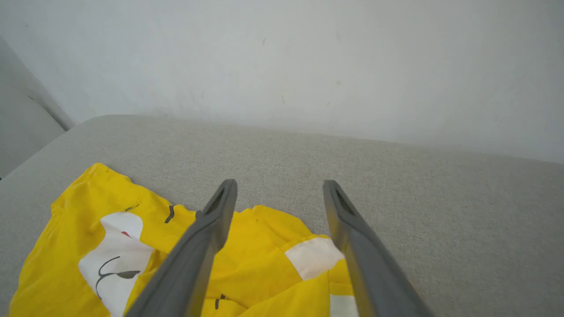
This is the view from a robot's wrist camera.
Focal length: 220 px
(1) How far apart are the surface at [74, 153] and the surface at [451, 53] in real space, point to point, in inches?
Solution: 28.3 inches
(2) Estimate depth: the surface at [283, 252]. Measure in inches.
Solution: 7.8 inches
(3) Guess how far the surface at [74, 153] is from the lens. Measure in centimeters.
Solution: 41.8 centimeters
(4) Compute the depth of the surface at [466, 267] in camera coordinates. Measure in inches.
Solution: 8.0 inches
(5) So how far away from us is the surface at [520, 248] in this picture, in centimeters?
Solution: 21.2 centimeters
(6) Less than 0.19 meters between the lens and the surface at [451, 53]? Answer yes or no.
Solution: no
